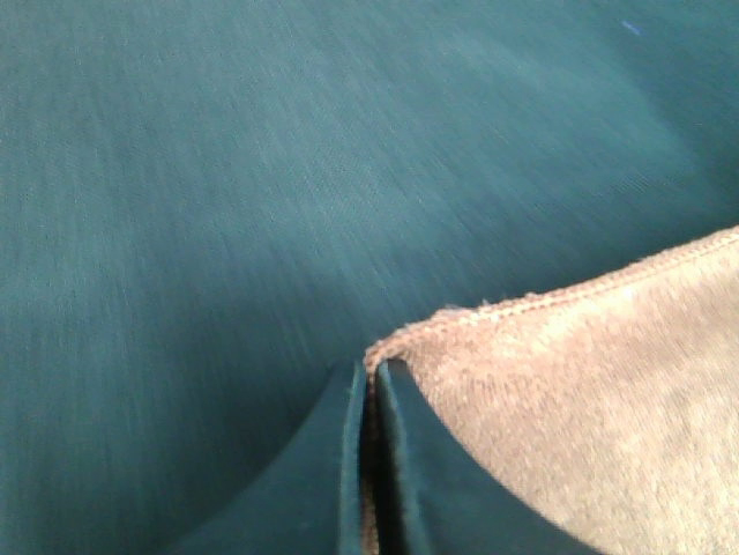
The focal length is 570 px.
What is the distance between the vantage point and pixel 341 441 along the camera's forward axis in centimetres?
8.4

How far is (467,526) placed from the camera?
63 mm

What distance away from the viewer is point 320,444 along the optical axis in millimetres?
83

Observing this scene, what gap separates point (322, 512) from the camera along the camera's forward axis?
6.6cm

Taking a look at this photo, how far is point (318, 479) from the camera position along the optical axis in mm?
74

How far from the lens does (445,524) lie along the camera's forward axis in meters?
0.064

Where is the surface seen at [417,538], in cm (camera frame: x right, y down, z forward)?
(0.5, 3.0, 6.1)

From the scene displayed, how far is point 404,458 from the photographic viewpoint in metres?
0.080

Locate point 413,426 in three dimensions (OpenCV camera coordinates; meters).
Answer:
(0.007, 0.027, 0.089)

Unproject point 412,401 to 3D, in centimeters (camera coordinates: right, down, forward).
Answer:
(0.8, 2.5, 9.7)

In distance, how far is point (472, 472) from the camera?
0.253 feet

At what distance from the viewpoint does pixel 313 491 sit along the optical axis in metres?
0.071
